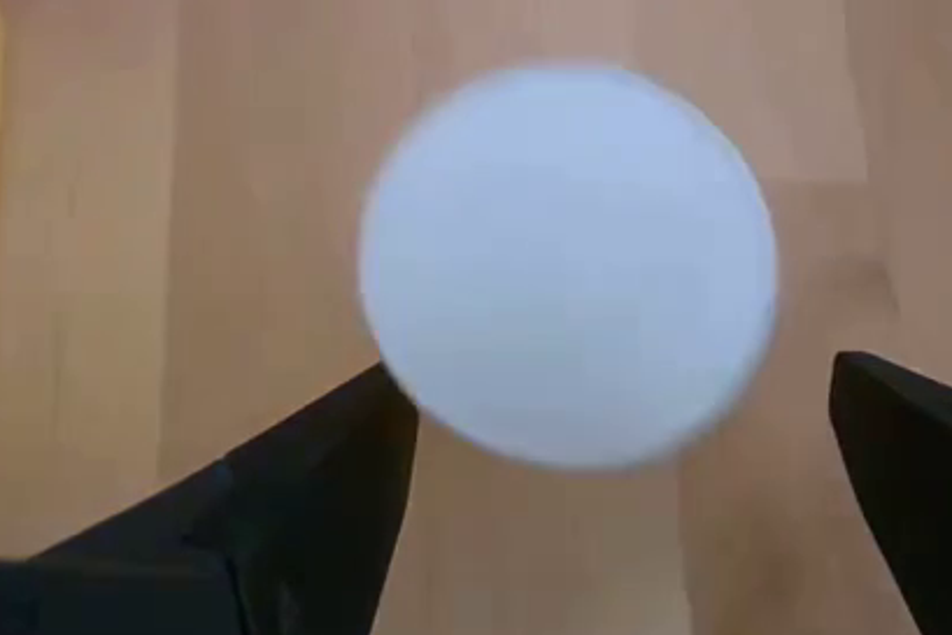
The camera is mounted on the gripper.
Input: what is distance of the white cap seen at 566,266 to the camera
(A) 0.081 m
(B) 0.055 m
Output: (A) 0.081 m
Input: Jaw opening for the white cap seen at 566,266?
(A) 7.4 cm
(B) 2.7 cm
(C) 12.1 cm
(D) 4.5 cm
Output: (D) 4.5 cm
